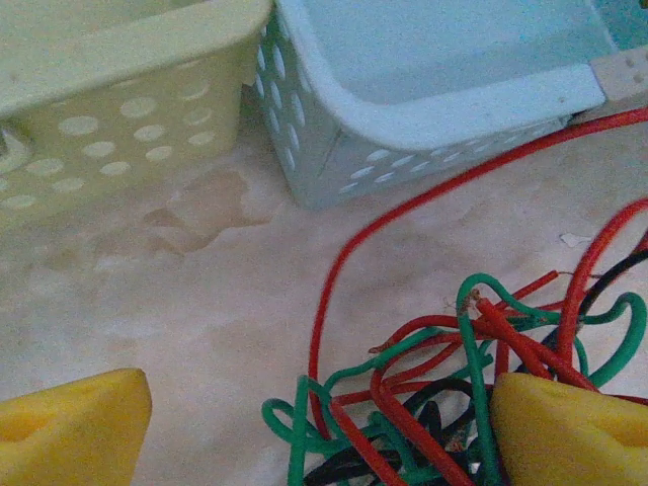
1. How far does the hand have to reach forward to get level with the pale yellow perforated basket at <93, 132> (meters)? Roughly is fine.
0.04 meters
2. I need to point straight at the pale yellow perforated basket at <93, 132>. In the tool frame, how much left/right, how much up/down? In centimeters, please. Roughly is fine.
left by 6 centimeters, then up by 5 centimeters
